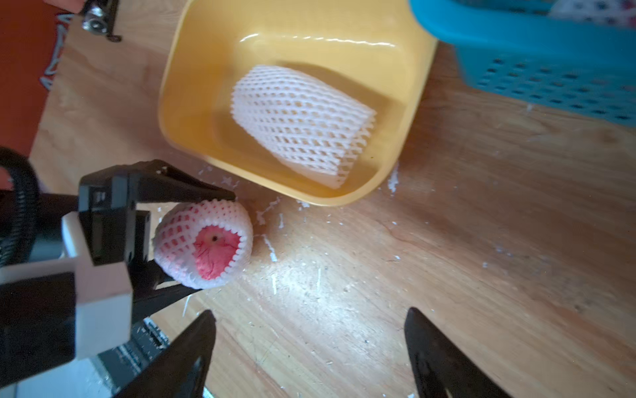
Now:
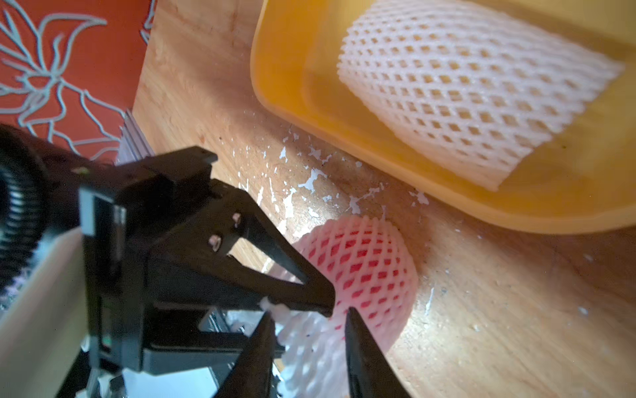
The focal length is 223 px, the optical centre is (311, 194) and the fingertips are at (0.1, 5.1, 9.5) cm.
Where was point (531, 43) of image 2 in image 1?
[331, 99]
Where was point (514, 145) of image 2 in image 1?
[332, 158]
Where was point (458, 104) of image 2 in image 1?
[300, 136]
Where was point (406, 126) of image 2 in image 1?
[279, 153]
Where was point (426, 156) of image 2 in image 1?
[298, 172]
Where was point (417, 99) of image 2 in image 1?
[279, 134]
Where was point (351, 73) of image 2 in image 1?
[241, 117]
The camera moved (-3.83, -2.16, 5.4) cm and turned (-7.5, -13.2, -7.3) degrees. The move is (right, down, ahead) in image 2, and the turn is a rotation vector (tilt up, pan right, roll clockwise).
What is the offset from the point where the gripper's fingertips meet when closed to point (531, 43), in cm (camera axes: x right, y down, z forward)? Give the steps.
In image 1: (331, 99)
Lens distortion: small
Without the rotation = (331, 99) rotated by (7.5, 13.2, 7.3) degrees = (404, 63)
Shift in x = 404 - 531 = -127 px
Pixels from centre = 404 - 311 = 93 px
Depth = (focal length × move right - pixels from centre × move ahead) / shift = (223 × (-3.83) - 93 × 5.4) / (-127) = (-854.09 - 502.2) / (-127) = -1356.29 / (-127) = 10.7 cm
Right of the camera ≈ 10.7 cm
Down from the camera ≈ -6.8 cm
Offset = (right, down, depth) - fingertips = (10.7, -6.8, 10.7) - (0.1, 5.1, 9.5) = (10.6, -11.9, 1.2) cm
Between the fingers? no
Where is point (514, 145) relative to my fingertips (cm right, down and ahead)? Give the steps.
In image 1: (332, 158)
Lens distortion: small
Without the rotation = (332, 158) rotated by (7.5, 13.2, 7.3) degrees = (394, 131)
Shift in x = 394 - 514 = -120 px
Pixels from centre = 394 - 311 = 83 px
Depth = (focal length × move right - pixels from centre × move ahead) / shift = (223 × (-3.83) - 83 × 5.4) / (-120) = (-854.09 - 448.2) / (-120) = -1302.29 / (-120) = 10.9 cm
Right of the camera ≈ 10.0 cm
Down from the camera ≈ -2.2 cm
Offset = (right, down, depth) - fingertips = (10.0, -2.2, 10.9) - (0.1, 5.1, 9.5) = (9.9, -7.3, 1.4) cm
Between the fingers? no
